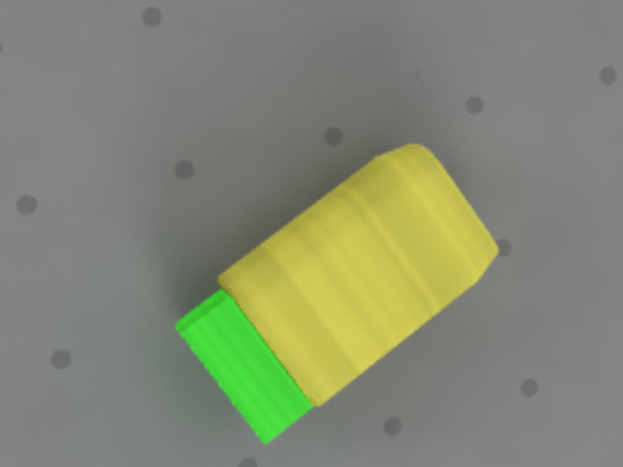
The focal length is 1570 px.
The plug @ (338, 289) sits 26.3 cm from the camera.
In this image, the depth of pixel (249, 324) is roughly 26.2 cm.
The actual distance between pixel (519, 319) and pixel (510, 8) is close to 5.7 cm.
The segment joining pixel (249, 324) and the plug @ (338, 289) has a length of 1.6 cm.
Relative to the camera, pixel (510, 8) sits at a depth of 28.3 cm.
